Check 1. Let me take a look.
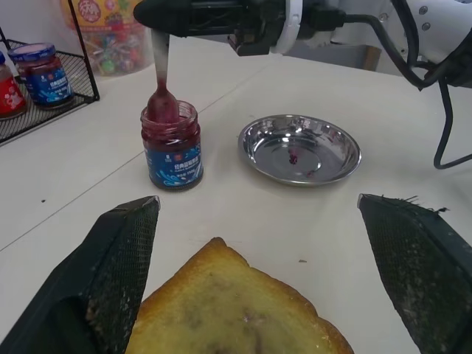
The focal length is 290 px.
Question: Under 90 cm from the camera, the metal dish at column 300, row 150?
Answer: Yes

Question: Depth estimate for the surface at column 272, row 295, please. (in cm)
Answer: I'd estimate 20.2 cm.

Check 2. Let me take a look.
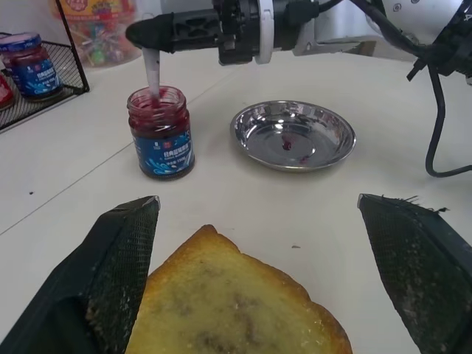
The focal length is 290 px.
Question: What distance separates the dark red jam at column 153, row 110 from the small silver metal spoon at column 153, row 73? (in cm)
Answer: Straight line: 4.3 cm.

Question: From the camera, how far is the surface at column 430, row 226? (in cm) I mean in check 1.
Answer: I'd say 6.9 cm.

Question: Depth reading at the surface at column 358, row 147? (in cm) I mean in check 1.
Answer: Roughly 33.7 cm from the viewpoint.

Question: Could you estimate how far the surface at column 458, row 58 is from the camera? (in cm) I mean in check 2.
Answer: Around 21.7 cm.

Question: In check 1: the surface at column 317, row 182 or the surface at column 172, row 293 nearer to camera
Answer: That's the surface at column 172, row 293.

